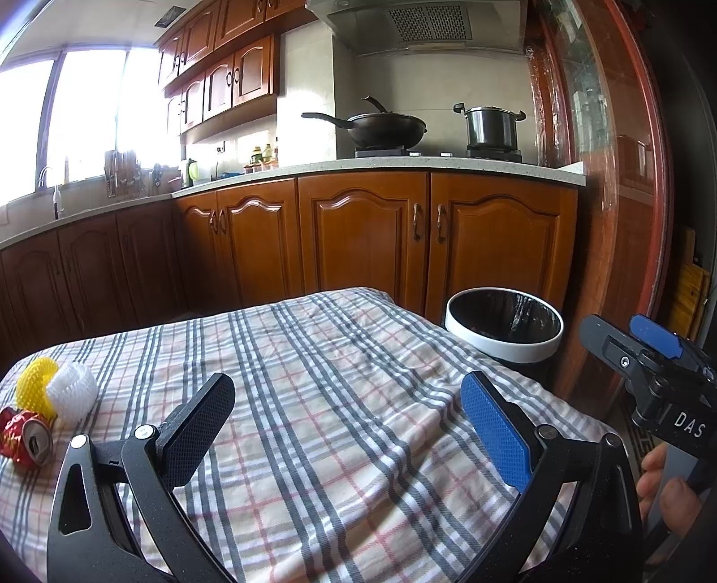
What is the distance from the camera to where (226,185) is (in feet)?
3.488

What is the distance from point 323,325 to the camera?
1.422ft

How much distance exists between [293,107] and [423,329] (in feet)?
4.172

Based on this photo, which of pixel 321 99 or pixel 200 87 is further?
pixel 200 87

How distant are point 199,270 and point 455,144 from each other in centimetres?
145.7

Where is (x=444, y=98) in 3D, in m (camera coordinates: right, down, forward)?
(0.485, -0.956, 1.039)

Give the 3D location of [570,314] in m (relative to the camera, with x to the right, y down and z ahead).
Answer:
(0.731, 0.064, 0.677)

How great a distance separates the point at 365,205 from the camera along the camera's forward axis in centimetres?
83.6

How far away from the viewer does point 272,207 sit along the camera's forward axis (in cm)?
99.4

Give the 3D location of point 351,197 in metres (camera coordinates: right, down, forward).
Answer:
(0.020, -0.311, 0.845)

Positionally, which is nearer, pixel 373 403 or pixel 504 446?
pixel 504 446

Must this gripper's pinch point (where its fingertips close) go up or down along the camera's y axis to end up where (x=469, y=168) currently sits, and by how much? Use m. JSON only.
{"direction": "up", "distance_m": 0.374}

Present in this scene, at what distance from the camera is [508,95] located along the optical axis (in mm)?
890

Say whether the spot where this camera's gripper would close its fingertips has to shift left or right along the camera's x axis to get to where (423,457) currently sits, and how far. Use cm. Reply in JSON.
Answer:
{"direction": "right", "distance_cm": 6.5}

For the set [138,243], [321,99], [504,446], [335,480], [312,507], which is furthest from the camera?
[138,243]

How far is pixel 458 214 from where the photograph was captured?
722 mm

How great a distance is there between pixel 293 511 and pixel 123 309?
58.40 inches

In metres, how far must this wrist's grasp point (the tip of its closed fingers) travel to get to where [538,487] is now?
0.101

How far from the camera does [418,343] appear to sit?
36.0 centimetres

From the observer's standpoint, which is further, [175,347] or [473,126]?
[473,126]

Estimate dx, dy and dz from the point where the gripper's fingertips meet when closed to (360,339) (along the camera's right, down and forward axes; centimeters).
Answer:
(2.2, 2.9, 26.3)

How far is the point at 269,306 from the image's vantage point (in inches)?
19.26

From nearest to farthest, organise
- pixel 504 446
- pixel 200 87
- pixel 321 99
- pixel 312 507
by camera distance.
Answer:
pixel 504 446 → pixel 312 507 → pixel 321 99 → pixel 200 87

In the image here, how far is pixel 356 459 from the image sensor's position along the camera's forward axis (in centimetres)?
20.1

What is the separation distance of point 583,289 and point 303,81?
1.457 metres

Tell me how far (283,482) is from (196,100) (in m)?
2.077

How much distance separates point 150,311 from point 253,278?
71.2cm
